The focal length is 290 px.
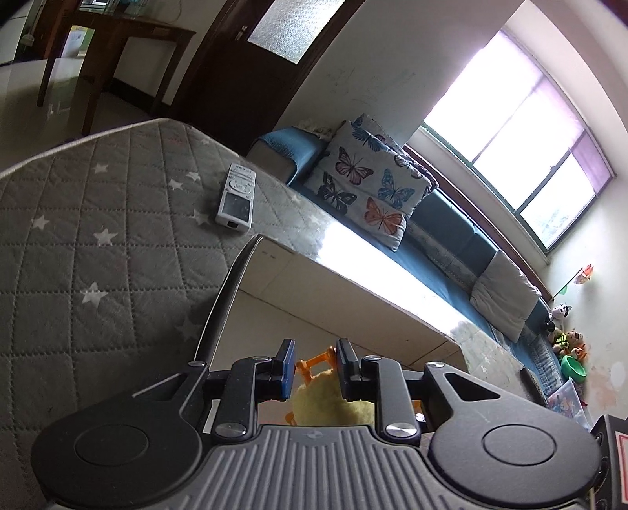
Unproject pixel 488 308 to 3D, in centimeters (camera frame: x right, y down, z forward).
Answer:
(119.0, 22.6, 174.8)

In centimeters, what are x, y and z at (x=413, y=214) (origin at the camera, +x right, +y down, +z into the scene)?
(61.5, -38.5, 173.9)

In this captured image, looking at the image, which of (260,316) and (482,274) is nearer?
(260,316)

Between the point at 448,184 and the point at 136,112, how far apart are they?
8.015ft

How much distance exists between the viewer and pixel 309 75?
60.67 inches

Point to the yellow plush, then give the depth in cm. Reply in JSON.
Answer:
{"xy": [329, 400], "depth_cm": 12.9}

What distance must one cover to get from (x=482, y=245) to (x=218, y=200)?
188.5cm

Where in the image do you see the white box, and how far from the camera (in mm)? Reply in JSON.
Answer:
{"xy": [353, 286], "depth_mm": 263}

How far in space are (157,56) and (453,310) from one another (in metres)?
2.50

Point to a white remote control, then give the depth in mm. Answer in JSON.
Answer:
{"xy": [235, 194], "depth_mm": 368}

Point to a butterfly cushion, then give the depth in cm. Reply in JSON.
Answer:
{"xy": [369, 188], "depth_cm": 146.8}

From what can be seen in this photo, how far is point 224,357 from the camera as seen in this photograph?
21.2 cm

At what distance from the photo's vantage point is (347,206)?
1.45m

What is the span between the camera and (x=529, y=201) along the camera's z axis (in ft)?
7.28

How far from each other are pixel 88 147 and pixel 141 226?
0.597 ft

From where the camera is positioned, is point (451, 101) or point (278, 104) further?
point (451, 101)

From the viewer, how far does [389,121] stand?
1620 millimetres

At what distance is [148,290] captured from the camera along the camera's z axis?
0.22 metres

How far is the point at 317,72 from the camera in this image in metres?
1.52

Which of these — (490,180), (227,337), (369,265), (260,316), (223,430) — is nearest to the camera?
(223,430)

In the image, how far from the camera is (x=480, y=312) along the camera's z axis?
1.75m
